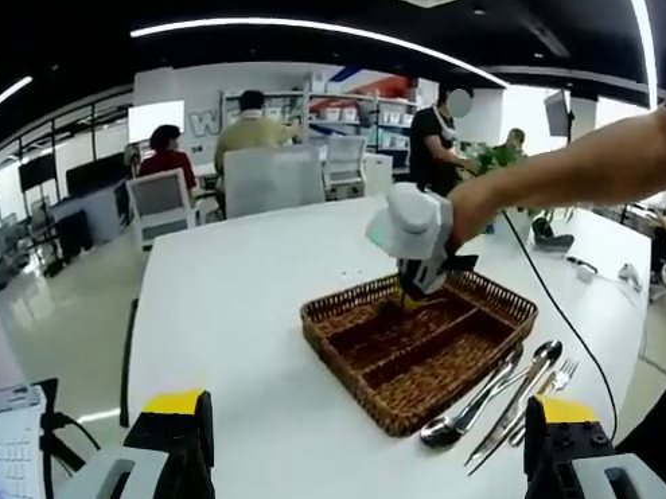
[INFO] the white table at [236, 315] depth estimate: 0.51 m.
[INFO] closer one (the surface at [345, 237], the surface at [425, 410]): The surface at [425, 410].
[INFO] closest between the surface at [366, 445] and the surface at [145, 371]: The surface at [366, 445].
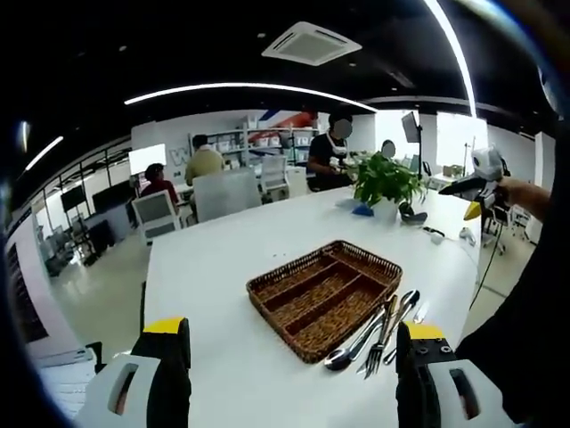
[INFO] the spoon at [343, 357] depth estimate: 0.28 m.
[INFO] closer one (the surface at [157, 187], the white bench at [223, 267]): The white bench at [223, 267].
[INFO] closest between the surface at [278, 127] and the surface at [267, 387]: The surface at [267, 387].
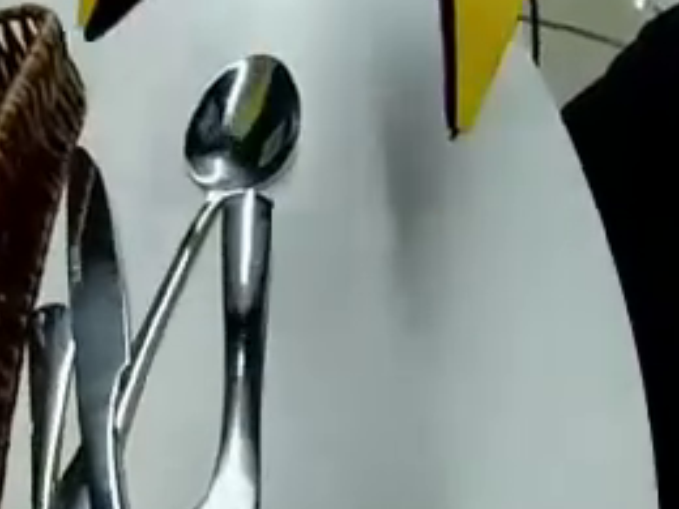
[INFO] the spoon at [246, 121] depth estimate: 0.21 m.
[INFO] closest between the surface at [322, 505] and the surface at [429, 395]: The surface at [322, 505].
